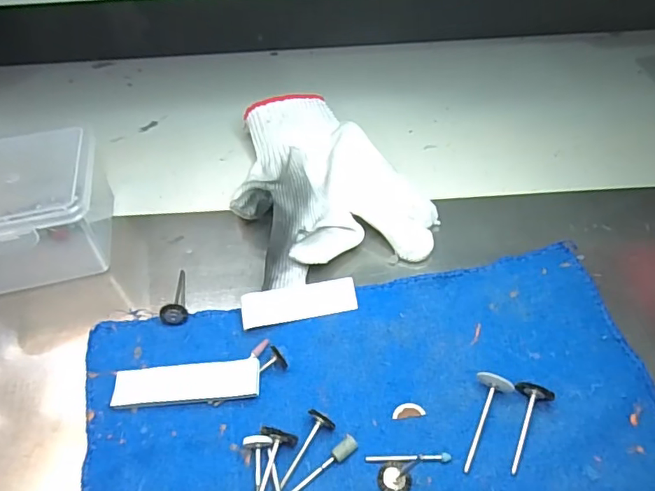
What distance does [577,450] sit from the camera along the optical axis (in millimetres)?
242

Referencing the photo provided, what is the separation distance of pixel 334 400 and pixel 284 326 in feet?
0.17

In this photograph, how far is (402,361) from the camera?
0.28 meters

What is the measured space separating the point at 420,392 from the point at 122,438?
0.500 ft

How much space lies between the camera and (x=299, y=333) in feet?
0.96

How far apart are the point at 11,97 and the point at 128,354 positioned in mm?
335

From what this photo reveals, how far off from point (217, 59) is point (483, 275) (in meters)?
0.35

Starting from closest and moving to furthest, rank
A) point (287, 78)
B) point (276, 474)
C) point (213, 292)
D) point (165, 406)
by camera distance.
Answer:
point (276, 474)
point (165, 406)
point (213, 292)
point (287, 78)

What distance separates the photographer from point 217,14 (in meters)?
0.49

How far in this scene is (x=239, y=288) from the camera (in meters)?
0.32

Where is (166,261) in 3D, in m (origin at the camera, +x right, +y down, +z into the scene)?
(-0.105, 0.011, 0.339)

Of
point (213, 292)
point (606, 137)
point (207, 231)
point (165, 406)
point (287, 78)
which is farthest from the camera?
point (287, 78)

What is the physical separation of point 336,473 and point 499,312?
128mm

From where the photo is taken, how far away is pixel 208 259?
338mm

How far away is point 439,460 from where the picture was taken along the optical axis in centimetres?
24.2

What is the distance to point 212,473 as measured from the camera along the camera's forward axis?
0.25 metres

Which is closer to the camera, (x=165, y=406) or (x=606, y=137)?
(x=165, y=406)

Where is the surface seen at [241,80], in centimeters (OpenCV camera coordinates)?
(-8.1, -15.4, 48.3)

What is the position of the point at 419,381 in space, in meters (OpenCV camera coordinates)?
(0.048, 0.072, 0.270)

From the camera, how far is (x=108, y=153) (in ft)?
1.38

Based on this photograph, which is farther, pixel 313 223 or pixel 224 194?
pixel 224 194

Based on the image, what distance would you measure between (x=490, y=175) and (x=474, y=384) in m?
0.17

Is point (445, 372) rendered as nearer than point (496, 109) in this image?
Yes
